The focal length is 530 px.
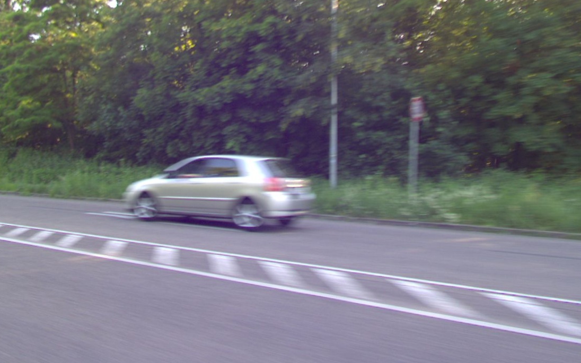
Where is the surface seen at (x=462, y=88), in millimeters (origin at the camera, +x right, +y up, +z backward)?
(5953, 3171, -18874)

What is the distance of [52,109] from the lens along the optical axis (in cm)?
2870

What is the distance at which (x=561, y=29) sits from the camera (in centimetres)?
1757

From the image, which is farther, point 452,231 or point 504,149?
point 504,149

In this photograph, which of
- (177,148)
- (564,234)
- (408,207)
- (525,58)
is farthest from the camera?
(177,148)

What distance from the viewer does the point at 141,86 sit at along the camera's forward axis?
26.6 m

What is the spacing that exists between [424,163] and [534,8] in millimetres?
6092

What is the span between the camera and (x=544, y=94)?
17.1m

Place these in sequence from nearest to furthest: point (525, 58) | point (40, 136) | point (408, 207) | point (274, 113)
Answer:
point (408, 207), point (525, 58), point (274, 113), point (40, 136)

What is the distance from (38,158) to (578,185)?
25776 millimetres

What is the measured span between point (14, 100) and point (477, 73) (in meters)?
24.2

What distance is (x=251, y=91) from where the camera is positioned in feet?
65.3

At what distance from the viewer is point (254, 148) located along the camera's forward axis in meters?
21.5

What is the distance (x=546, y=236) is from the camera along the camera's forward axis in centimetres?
1138

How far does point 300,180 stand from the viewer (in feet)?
31.5

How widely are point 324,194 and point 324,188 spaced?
4.2 inches

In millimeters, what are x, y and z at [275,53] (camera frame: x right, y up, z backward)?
(-560, 4719, -19712)

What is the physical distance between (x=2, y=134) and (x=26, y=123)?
21.7ft

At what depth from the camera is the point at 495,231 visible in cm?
1182

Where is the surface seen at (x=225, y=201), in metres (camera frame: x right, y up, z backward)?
(-1.27, -0.38, -10.25)

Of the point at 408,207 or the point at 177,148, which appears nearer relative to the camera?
the point at 408,207

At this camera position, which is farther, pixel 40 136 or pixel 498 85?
pixel 40 136

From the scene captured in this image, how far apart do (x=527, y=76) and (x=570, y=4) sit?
2716 millimetres
